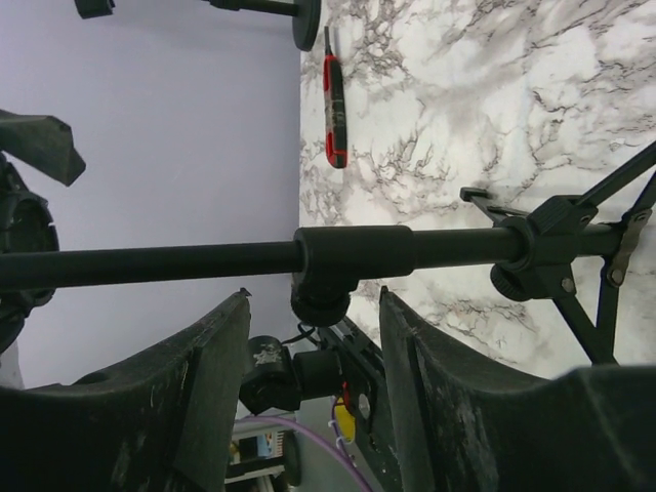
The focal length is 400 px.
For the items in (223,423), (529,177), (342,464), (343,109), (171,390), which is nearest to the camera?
(171,390)

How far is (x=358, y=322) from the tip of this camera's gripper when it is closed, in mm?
363

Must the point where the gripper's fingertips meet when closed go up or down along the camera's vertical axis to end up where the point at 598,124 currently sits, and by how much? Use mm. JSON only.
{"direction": "up", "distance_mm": 81}

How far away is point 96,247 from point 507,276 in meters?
0.69

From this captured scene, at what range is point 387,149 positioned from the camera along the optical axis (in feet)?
1.33

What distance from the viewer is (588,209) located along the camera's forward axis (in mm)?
152

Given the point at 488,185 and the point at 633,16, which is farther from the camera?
the point at 488,185

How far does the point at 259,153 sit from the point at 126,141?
0.22 meters

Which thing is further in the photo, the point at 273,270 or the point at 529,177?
the point at 529,177

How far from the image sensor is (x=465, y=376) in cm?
7.1

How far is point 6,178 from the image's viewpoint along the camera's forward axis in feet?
0.92

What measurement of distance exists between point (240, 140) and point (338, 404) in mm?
471

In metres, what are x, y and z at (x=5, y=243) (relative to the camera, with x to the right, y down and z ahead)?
(-0.223, -0.003, 0.272)

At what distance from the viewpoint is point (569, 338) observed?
218 millimetres

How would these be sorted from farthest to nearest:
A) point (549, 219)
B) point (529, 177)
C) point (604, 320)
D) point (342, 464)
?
point (342, 464)
point (529, 177)
point (604, 320)
point (549, 219)

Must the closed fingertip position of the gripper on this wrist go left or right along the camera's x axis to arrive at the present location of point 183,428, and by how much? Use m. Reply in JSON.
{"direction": "left", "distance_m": 0.022}

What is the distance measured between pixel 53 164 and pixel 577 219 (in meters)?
0.32

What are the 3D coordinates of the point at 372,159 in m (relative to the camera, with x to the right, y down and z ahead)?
(0.046, -0.097, 0.440)

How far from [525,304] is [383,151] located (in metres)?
0.22

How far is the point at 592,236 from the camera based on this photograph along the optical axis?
16.7cm

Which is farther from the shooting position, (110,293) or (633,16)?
(110,293)

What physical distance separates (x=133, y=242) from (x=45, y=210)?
409 mm

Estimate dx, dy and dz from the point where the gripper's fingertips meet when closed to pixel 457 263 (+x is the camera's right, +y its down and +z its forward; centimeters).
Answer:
(5.3, -1.4, -0.1)

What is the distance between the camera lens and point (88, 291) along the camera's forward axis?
2.246 ft

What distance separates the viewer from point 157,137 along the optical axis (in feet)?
2.21

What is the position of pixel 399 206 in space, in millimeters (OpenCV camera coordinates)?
(66, -40, 388)

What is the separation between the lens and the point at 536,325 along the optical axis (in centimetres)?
23.9
